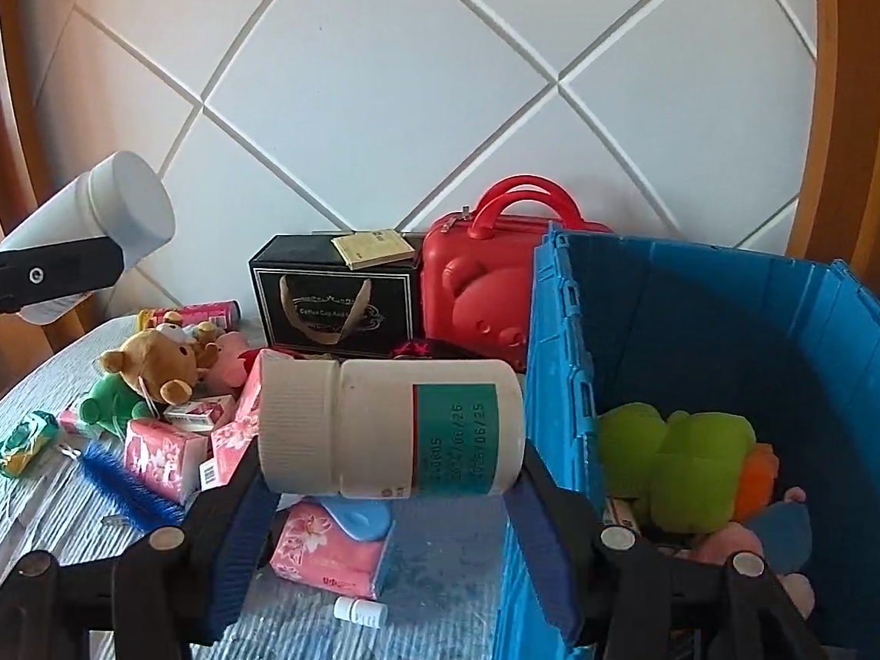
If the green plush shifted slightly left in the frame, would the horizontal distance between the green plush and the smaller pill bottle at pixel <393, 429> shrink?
yes
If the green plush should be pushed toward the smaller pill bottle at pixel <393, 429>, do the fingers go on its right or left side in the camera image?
right
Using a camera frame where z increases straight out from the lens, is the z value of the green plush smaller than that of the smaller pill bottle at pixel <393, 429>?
no
